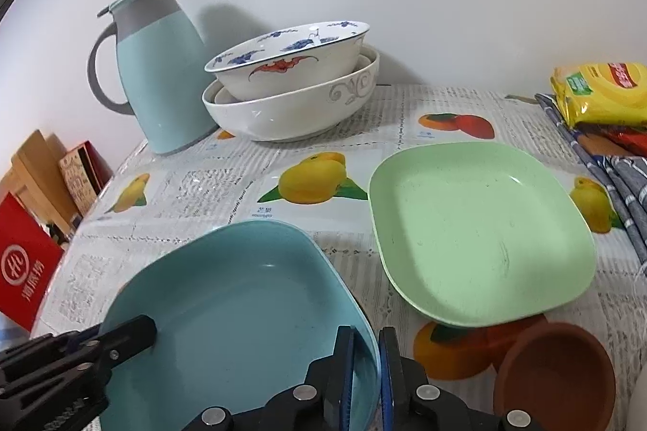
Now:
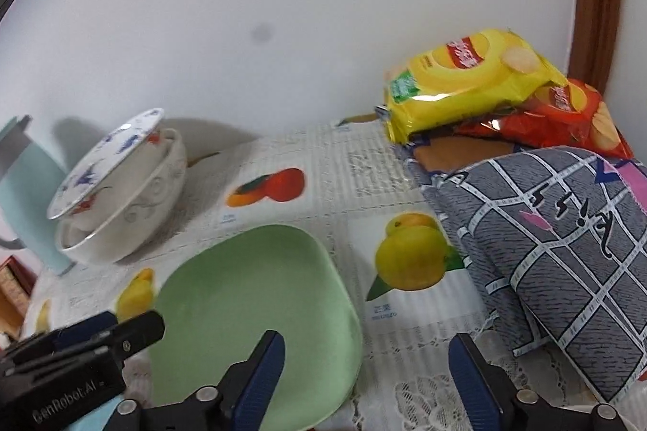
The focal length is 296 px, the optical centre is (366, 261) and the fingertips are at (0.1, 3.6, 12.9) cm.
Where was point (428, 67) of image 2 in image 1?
[595, 76]
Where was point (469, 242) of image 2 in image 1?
[636, 207]
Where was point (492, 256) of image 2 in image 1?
out of view
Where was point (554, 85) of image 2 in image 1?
out of view
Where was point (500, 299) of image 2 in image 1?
out of view
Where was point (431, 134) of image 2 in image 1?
[588, 128]
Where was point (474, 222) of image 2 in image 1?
[644, 191]
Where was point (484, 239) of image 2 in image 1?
out of view
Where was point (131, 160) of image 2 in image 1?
[344, 46]
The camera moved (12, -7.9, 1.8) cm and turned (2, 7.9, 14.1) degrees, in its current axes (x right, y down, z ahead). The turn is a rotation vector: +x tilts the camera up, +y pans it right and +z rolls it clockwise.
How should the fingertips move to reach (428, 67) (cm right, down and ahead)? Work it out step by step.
Match in image 1: (595, 76)
Lens distortion: too large to triangulate
Depth ~ 24.0 cm
Right of the camera ~ 6.1 cm
Down from the camera ~ -19.1 cm
Offset = (right, down, depth) - fingertips = (6.1, -19.1, 24.0) - (0.1, 3.6, 12.9) = (6.0, -22.7, 11.1) cm
Would closing now pinch that exact spot? no
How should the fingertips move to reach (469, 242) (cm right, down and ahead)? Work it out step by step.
Match in image 1: (636, 207)
Lens distortion: too large to triangulate
Depth ~ 18.0 cm
Right of the camera ~ 6.6 cm
Down from the camera ~ -1.2 cm
Offset = (right, down, depth) - fingertips = (6.6, -1.2, 18.0) - (0.1, 3.6, 12.9) = (6.5, -4.8, 5.1) cm
Would closing now pinch that exact spot? no
